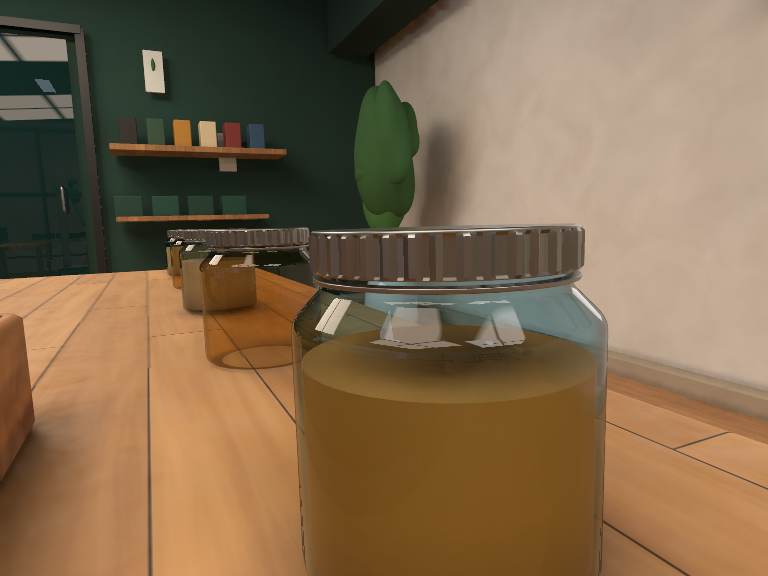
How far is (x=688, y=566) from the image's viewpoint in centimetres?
19.2

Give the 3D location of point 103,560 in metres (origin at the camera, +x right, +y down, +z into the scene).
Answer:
(-0.114, 0.110, 0.205)

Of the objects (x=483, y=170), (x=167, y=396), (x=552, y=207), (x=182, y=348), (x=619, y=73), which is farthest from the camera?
(x=483, y=170)

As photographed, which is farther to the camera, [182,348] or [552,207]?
[552,207]

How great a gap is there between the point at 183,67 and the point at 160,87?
0.324 meters

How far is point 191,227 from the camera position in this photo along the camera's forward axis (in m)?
4.971

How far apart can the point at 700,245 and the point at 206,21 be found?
464.1cm

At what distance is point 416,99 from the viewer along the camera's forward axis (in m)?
4.822

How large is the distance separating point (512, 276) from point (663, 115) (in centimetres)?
292.5

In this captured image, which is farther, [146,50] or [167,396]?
[146,50]

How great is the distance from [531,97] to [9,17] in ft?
13.756

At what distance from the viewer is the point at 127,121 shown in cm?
436.0

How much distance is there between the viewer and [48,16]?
14.175 feet

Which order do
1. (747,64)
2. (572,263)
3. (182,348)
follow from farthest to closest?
(747,64), (182,348), (572,263)

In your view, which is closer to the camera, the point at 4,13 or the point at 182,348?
the point at 182,348

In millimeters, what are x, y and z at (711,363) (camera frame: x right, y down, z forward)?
(1582, 365, 2450)

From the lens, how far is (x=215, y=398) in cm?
39.7

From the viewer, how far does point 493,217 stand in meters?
3.897

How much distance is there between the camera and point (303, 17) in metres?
5.215

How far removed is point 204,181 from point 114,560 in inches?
203.97

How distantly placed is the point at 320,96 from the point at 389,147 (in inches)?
74.45

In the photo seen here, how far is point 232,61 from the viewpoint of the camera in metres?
4.972

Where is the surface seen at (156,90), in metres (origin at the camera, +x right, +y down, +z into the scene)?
(-2.081, -1.807, 4.641)
